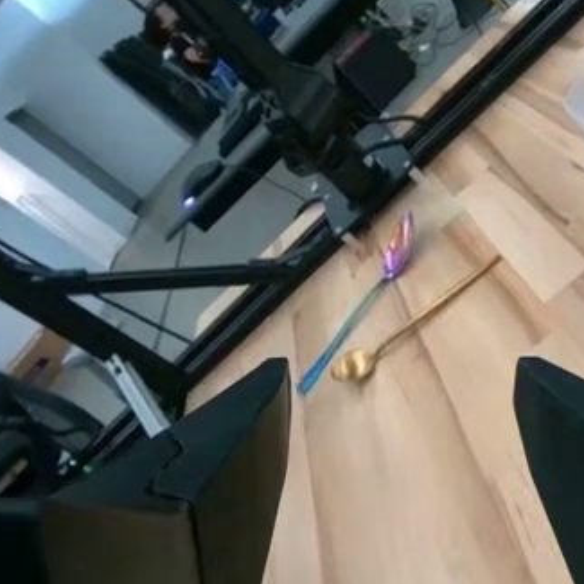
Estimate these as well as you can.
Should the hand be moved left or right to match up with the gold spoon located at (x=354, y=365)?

Left.

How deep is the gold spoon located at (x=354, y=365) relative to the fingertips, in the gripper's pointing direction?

~35.0 cm.

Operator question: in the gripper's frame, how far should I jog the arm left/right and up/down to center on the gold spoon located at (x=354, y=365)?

1.2 cm left, 19.2 cm down.

